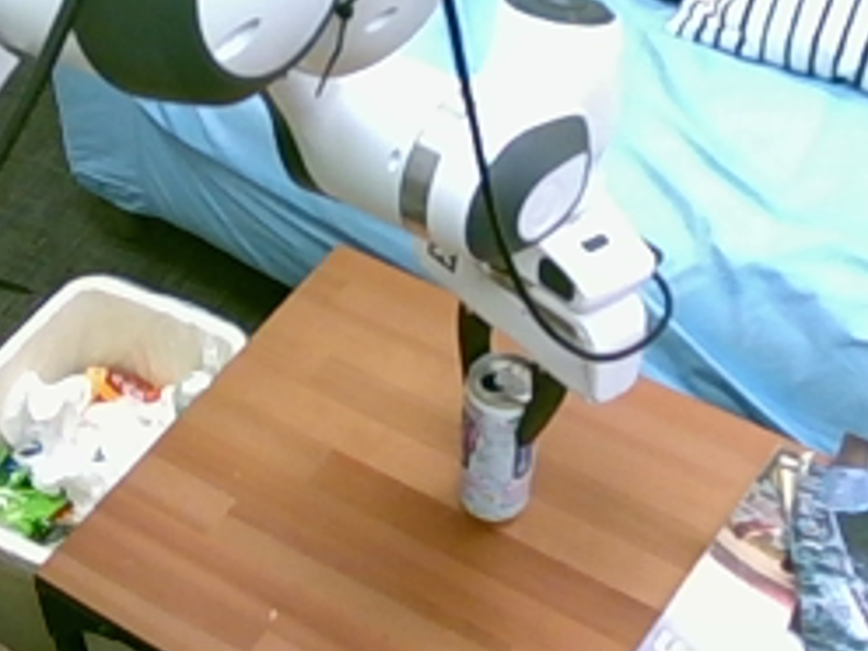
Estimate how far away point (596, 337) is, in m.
0.884
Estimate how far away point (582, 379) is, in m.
0.921
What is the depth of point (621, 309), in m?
0.889
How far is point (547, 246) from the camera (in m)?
0.881
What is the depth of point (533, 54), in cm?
79.9
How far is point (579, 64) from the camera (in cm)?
80.8
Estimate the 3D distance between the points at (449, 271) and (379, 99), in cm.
23.0
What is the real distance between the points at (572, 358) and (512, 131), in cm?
20.6
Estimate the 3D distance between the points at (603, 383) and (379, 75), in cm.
25.2
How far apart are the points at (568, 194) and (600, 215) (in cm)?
9.4
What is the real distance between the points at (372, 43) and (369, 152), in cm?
20.8
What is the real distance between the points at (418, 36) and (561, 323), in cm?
35.5
